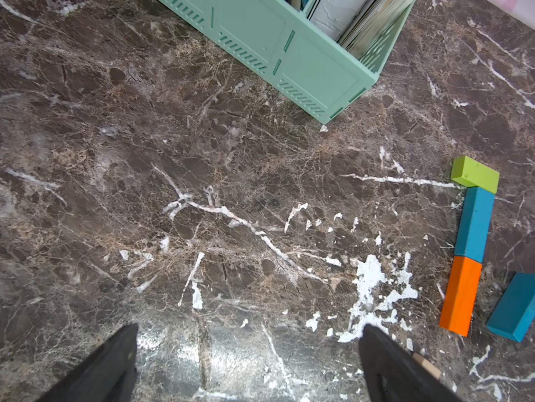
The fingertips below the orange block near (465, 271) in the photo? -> yes
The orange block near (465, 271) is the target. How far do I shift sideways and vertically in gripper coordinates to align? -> right by 10.8 inches, then down by 4.4 inches
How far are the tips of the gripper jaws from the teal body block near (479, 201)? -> ~14.7 inches
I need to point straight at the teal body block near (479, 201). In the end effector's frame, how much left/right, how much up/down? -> right by 12.0 inches, then down by 1.7 inches
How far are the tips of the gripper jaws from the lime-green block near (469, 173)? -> ~14.6 inches
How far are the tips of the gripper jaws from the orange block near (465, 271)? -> ~13.4 inches
